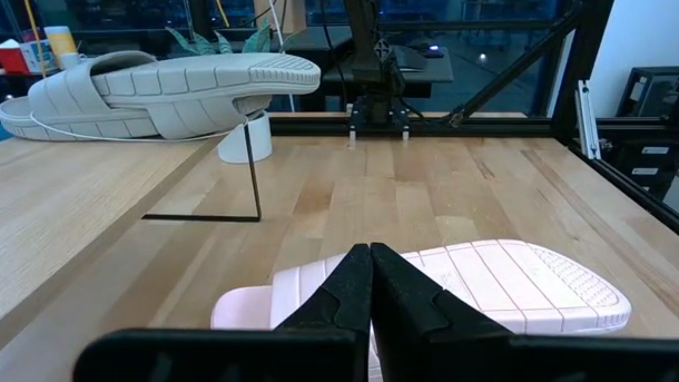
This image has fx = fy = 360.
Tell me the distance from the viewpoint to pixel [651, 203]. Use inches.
19.2
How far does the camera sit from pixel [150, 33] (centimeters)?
263.3
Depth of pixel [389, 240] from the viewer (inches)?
16.9
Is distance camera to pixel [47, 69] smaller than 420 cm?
yep
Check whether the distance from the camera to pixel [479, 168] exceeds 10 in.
yep
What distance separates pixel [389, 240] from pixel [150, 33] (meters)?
2.900
